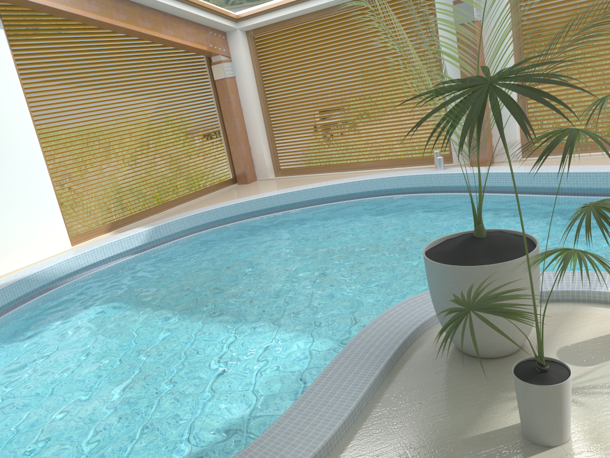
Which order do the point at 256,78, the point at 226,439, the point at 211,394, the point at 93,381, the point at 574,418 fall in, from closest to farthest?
the point at 574,418
the point at 226,439
the point at 211,394
the point at 93,381
the point at 256,78

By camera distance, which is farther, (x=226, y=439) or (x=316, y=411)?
(x=226, y=439)

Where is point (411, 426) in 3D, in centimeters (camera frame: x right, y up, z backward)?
(54, -100, -269)

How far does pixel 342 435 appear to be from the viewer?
2692 millimetres

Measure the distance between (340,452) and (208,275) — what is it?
13.8 feet

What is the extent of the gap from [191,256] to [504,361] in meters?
5.22

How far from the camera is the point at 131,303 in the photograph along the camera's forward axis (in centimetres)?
607

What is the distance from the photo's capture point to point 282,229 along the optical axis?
26.3 ft

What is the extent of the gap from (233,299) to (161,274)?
1785mm

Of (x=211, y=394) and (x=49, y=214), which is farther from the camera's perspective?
(x=49, y=214)

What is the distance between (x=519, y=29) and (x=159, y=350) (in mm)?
6911

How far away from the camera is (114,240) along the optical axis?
7.91 metres

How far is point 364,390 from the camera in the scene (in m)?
2.93

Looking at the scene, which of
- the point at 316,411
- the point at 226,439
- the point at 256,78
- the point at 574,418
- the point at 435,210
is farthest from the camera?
the point at 256,78

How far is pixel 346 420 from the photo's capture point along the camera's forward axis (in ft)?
8.96

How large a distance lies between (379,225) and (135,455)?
469 cm

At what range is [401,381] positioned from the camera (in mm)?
3084

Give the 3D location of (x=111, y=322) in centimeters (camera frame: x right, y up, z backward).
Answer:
(-204, -99, -559)

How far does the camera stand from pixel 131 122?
15.2 meters

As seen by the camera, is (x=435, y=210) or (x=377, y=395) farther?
(x=435, y=210)

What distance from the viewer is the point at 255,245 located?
292 inches

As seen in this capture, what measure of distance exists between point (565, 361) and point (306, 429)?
1.52 meters

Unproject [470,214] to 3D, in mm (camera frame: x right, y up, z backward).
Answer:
(2177, 192, -6958)
